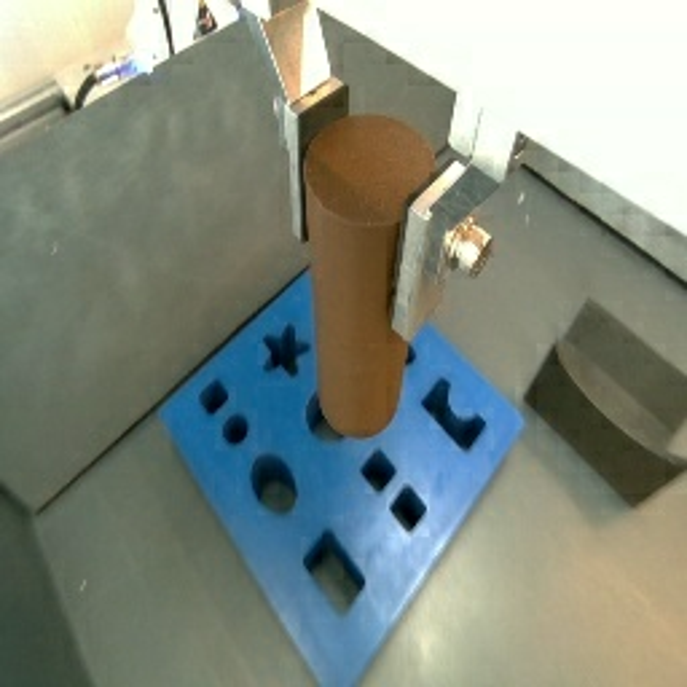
camera to the blue block at <323, 511> distance pls 13.0 in.
From where this photo was taken, how far away is pixel <162, 216>? 16.1 in.
What's the distance to pixel <242, 430> from the camera position? 15.0 in.
Calculate the distance from pixel <162, 216> to the blue block at <323, 511>. 10.3 in.
farther from camera: pixel <60, 41> than pixel <210, 122>? Reply YES or NO. YES.
Estimate the camera's range to pixel <570, 626>. 13.2 in.
Looking at this photo, what's the depth of pixel <106, 63>? 29.2 in.
Give the depth of pixel <33, 564> relative to the camera. 13.7 in.
